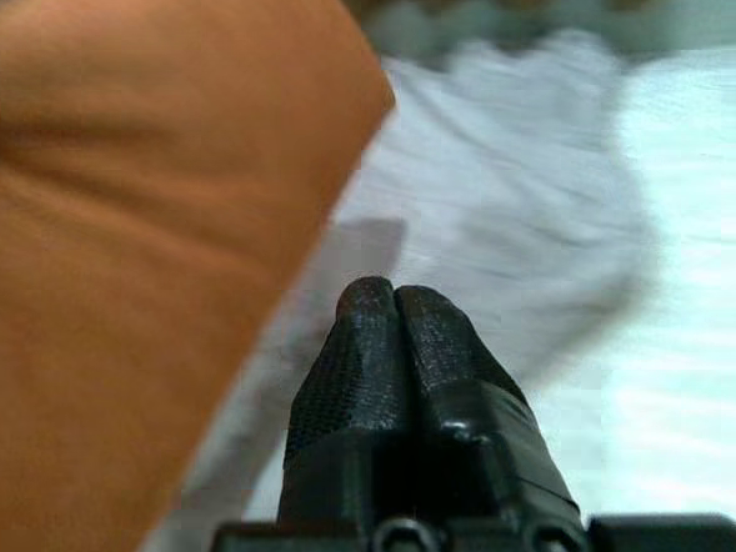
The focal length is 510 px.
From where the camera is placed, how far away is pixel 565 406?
370 millimetres

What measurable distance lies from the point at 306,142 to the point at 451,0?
0.642m

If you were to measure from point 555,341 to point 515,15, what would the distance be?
669mm

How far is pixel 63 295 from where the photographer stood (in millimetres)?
191

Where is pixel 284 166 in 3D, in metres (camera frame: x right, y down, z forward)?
(-0.046, -0.061, 0.279)

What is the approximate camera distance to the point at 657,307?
420 mm

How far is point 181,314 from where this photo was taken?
220mm

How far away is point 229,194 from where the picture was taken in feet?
0.812

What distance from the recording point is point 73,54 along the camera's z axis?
0.664 ft

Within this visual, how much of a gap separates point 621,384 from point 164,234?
0.333 m

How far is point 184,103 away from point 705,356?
39.3cm

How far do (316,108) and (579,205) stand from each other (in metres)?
0.302

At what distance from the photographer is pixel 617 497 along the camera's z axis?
0.318 meters

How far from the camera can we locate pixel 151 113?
0.715 feet

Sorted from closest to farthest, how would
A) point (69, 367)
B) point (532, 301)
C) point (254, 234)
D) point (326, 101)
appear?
point (69, 367) → point (254, 234) → point (326, 101) → point (532, 301)

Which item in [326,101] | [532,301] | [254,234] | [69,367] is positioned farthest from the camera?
[532,301]

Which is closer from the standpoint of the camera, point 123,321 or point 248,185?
point 123,321

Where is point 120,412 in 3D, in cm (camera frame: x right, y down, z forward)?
(-9.5, 5.2, 19.3)

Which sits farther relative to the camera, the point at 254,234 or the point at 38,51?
the point at 254,234

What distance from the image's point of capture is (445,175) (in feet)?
1.913

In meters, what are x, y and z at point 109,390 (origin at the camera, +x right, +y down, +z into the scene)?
(-0.099, 0.044, 0.192)

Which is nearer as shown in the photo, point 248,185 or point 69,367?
point 69,367

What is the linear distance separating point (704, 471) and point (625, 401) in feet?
0.200
